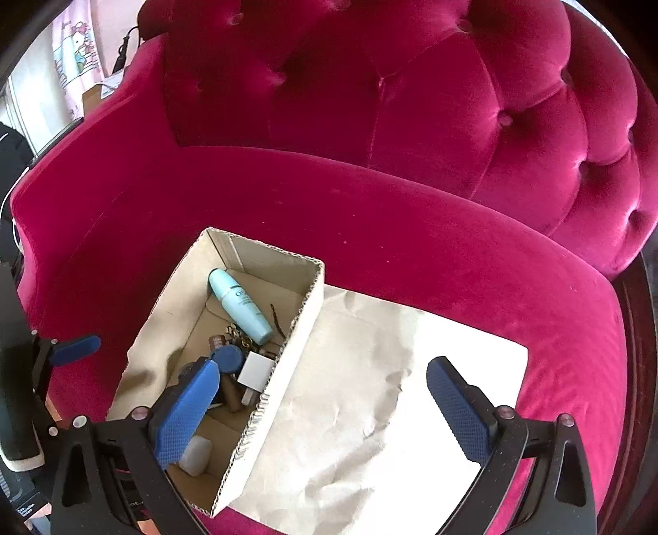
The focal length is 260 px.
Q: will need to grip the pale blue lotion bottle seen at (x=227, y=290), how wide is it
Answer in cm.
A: The pale blue lotion bottle seen at (x=227, y=290) is approximately 2.5 centimetres in width.
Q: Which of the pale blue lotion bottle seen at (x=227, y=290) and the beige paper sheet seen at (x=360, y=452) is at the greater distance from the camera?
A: In this photo, of the pale blue lotion bottle seen at (x=227, y=290) and the beige paper sheet seen at (x=360, y=452), the more distant one is the pale blue lotion bottle.
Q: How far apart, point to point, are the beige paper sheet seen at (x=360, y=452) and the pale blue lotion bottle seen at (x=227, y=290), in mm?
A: The distance from the beige paper sheet seen at (x=360, y=452) to the pale blue lotion bottle seen at (x=227, y=290) is 193 millimetres.
